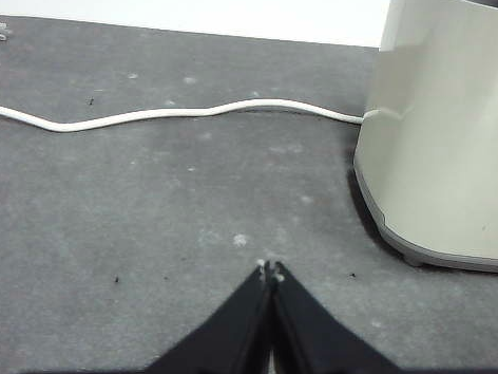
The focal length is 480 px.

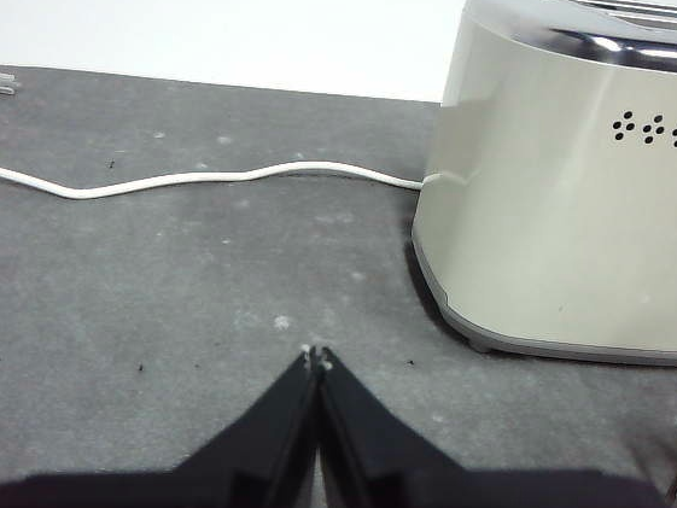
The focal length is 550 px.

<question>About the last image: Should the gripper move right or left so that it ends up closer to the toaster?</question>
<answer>right</answer>
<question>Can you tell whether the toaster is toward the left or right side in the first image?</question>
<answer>right</answer>
